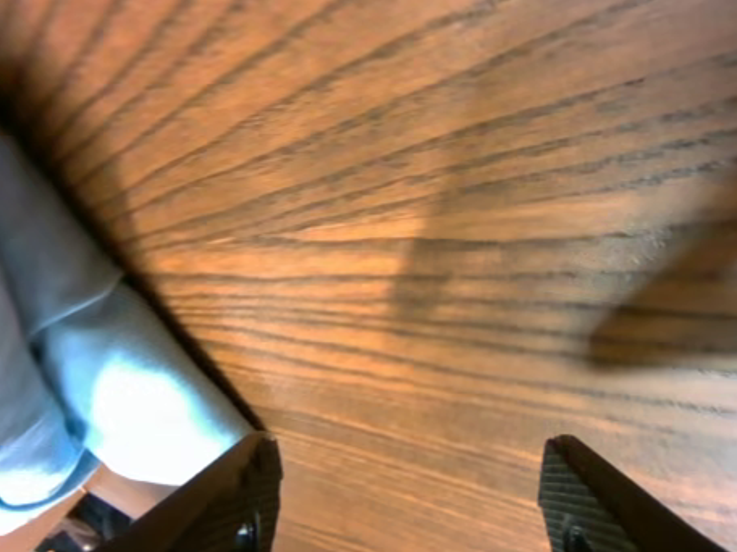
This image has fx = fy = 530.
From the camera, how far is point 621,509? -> 2.5 inches
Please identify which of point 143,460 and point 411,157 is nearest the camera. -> Point 411,157
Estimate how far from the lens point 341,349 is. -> 5.8 inches
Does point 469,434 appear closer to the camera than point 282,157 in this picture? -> No
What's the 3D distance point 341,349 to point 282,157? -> 2.3 inches
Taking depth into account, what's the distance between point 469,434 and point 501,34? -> 4.0 inches
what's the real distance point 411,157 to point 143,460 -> 6.9 inches
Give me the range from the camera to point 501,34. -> 2.8 inches
